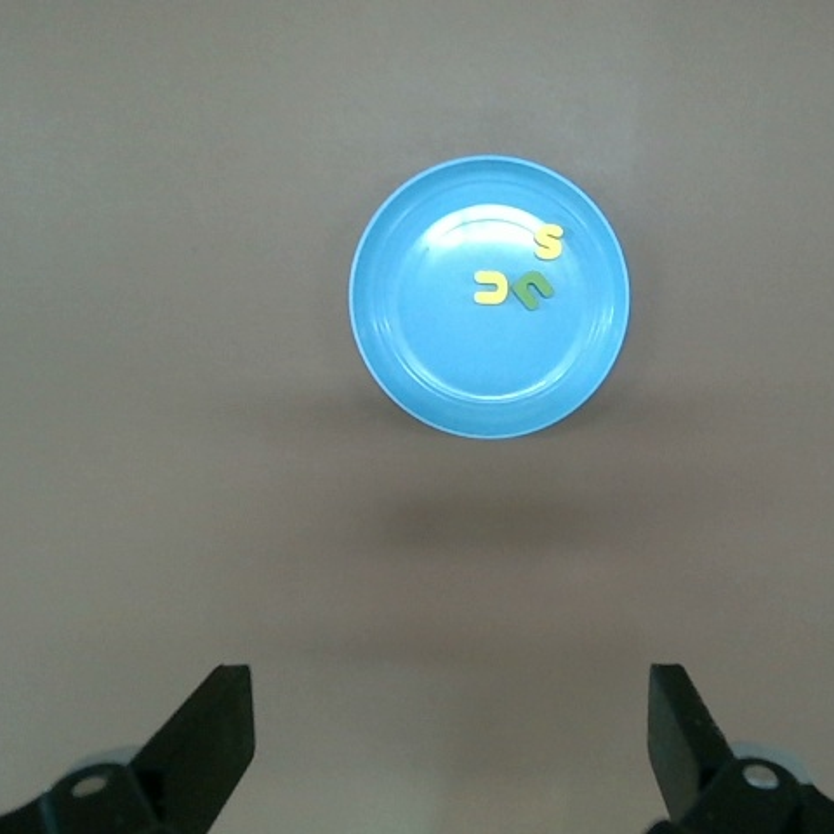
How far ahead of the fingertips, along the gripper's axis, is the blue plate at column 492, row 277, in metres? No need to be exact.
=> ~0.33 m
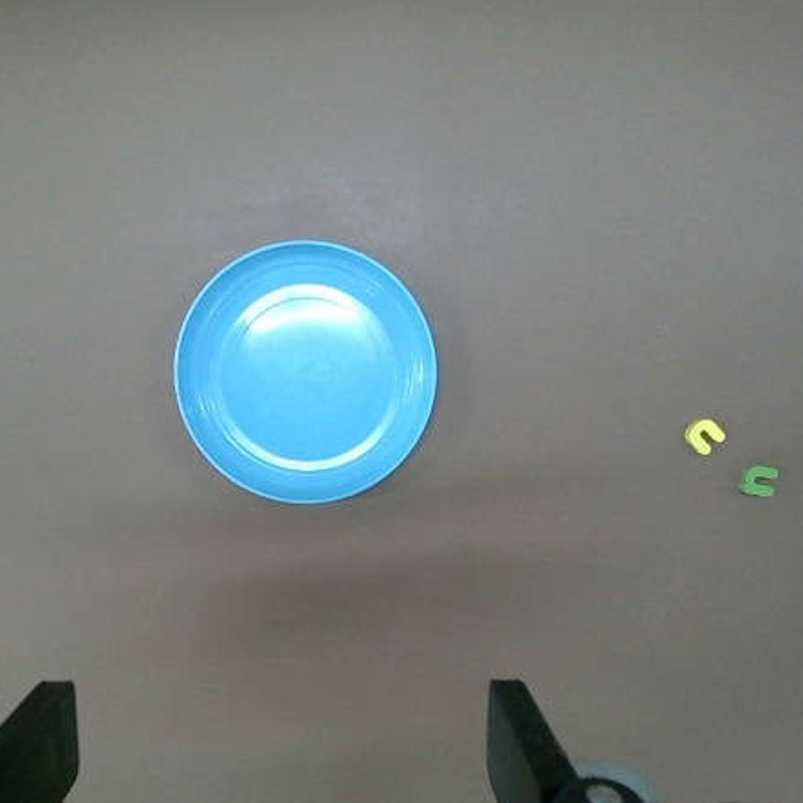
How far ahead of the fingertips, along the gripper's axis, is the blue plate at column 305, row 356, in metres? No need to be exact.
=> ~0.39 m
